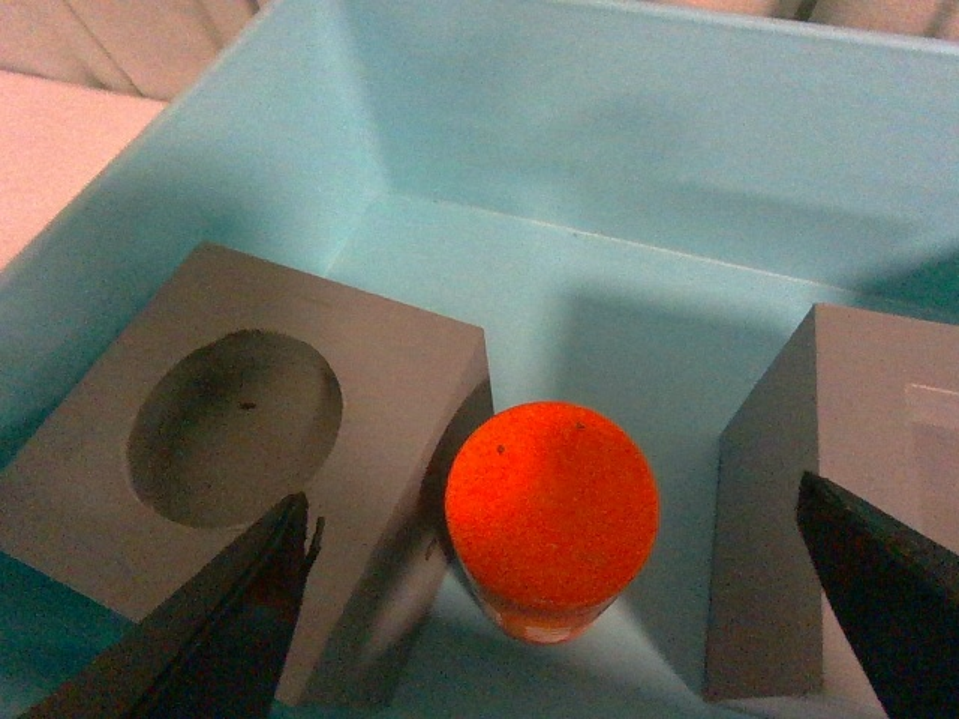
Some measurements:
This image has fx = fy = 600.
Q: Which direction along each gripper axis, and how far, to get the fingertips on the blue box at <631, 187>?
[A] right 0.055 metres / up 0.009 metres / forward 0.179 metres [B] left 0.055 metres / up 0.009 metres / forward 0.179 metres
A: [A] right 0.055 metres / up 0.009 metres / forward 0.179 metres
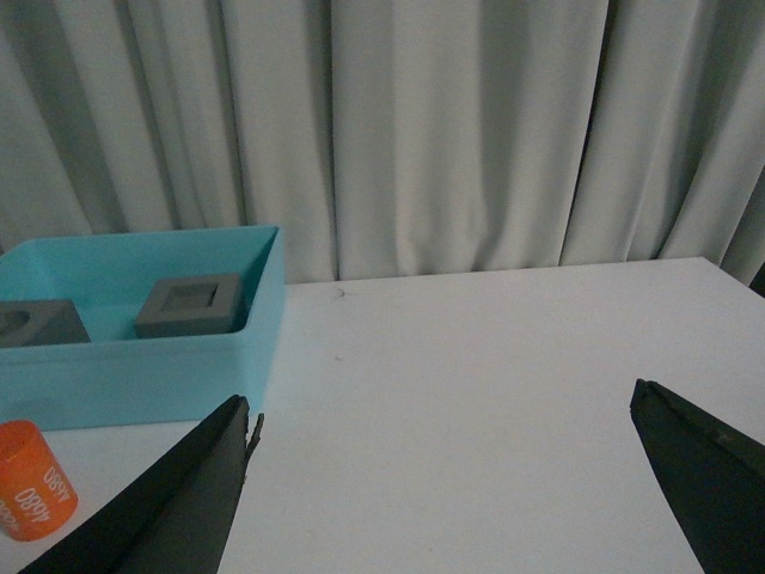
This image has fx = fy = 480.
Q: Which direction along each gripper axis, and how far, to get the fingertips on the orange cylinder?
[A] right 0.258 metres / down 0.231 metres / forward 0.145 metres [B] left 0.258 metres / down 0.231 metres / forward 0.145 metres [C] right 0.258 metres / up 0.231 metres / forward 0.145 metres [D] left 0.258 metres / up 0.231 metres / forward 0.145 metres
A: [B] left 0.258 metres / down 0.231 metres / forward 0.145 metres
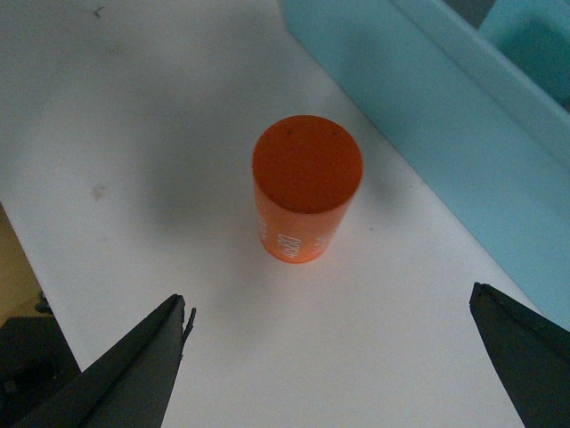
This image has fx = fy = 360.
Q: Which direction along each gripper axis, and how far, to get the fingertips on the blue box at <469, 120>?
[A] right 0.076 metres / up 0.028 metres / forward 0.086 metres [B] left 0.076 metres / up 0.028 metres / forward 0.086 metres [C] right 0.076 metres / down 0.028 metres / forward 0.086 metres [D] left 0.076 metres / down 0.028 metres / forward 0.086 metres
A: [A] right 0.076 metres / up 0.028 metres / forward 0.086 metres
